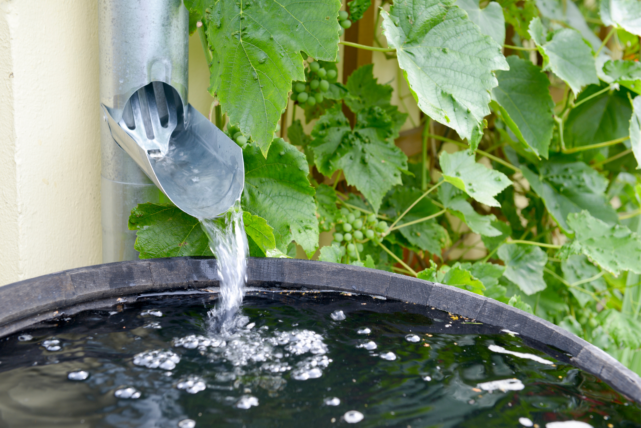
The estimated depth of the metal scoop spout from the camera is 0.569 metres.
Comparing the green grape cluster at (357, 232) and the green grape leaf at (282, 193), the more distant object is the green grape cluster.
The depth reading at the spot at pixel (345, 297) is 0.499 metres.
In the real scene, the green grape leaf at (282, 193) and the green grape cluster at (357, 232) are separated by 0.175 metres, point to point.
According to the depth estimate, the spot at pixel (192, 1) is 0.527 metres from the camera.
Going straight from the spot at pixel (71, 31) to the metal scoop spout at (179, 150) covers 0.137 metres.
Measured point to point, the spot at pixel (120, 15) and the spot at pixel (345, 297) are 0.289 metres apart.
